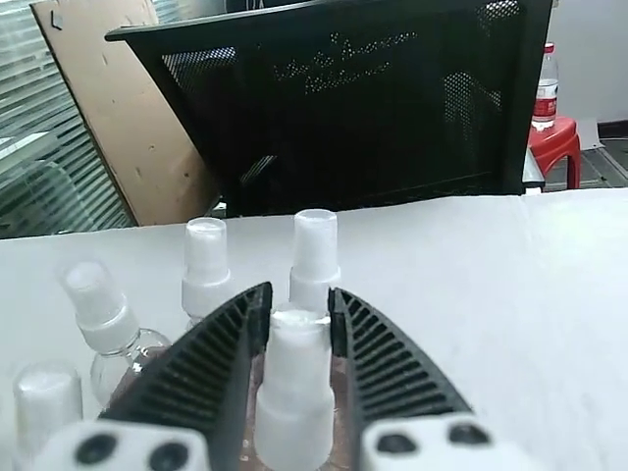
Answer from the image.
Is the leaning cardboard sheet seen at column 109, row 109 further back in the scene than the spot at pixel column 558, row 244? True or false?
True
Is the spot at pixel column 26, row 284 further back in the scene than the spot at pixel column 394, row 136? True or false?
False
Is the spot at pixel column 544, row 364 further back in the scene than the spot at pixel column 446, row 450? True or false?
True
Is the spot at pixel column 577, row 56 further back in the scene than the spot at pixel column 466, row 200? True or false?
True
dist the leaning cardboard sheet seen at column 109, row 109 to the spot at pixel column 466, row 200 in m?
0.811 meters
